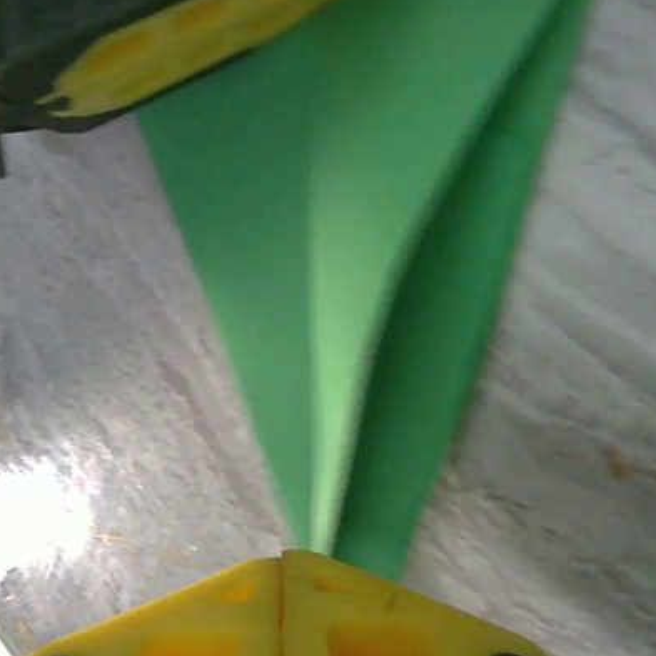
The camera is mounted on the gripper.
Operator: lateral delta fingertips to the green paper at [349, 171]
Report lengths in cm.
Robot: 1.2 centimeters to the right
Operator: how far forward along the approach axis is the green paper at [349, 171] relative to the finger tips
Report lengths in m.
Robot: 0.045 meters
